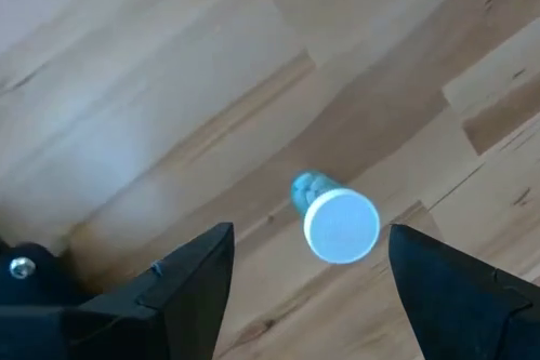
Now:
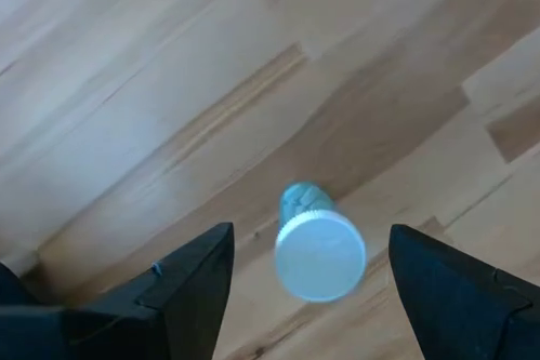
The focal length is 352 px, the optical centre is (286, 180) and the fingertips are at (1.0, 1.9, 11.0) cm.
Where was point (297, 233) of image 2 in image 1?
[325, 208]
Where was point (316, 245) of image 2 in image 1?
[339, 217]
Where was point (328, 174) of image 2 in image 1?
[332, 164]
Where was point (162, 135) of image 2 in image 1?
[186, 130]
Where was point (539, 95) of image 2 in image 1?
[503, 99]
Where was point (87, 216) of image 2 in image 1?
[112, 206]
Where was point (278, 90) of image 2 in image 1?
[288, 92]
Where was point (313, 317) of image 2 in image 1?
[318, 290]
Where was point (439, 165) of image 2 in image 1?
[424, 157]
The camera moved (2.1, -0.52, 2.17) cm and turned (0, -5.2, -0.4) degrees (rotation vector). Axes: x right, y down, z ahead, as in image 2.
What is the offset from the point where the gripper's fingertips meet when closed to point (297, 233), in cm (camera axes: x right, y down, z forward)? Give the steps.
In image 1: (325, 208)
Lens distortion: small
Corrected for the turn = (325, 208) rotated by (0, 5.2, 0.4) degrees = (358, 209)
Parallax in x = 358 − 297 = 61 px
Pixels from centre = 358 − 286 = 72 px
Depth = (focal length × move right − pixels from centre × move ahead) / parallax = (352 × 2.1 − 72 × 2.17) / 61 = (739.2 − 156.24) / 61 = 582.96 / 61 = 9.6 cm
Right of the camera = (x − centre x) × depth / focal length = (297 − 286) × 9.6 / 352 = 0.3 cm
Down from the camera = (y − centre y) × depth / focal length = (233 − 180) × 9.6 / 352 = 1.4 cm
From the fingertips = (right, down, depth) − fingertips = (0.3, 1.4, 9.6) − (1.0, 1.9, 11.0) = (-0.7, -0.5, -1.4) cm
If I closed now, would that point be between the fingertips? yes
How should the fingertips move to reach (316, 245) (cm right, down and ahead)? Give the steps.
In image 1: (339, 217)
Lens distortion: small
Corrected for the turn = (339, 217) rotated by (0, 5.2, 0.4) degrees = (372, 218)
Parallax in x = 372 − 316 = 56 px
Pixels from centre = 372 − 286 = 86 px
Depth = (focal length × move right − pixels from centre × move ahead) / parallax = (352 × 2.1 − 86 × 2.17) / 56 = (739.2 − 186.62) / 56 = 552.58 / 56 = 9.9 cm
Right of the camera = (x − centre x) × depth / focal length = (316 − 286) × 9.9 / 352 = 0.8 cm
Down from the camera = (y − centre y) × depth / focal length = (245 − 180) × 9.9 / 352 = 1.8 cm
From the fingertips = (right, down, depth) − fingertips = (0.8, 1.8, 9.9) − (1.0, 1.9, 11.0) = (-0.2, -0.1, -1.1) cm
If I closed now, would that point be between the fingertips? yes
